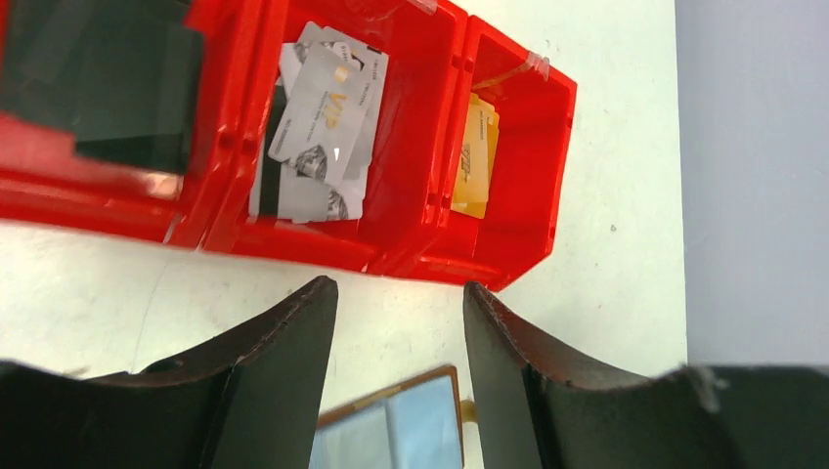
Horizontally, the gold card falls on this side of the gripper in the photo: right
For the gold card to get to the red tray @ x=293, y=242, it must be dragged across the image to the left.
The way the gold card must go, vertically in the frame, to land at the red tray @ x=293, y=242 is down.
toward the red tray @ x=293, y=242, the camera-relative depth direction for the gold card: closer
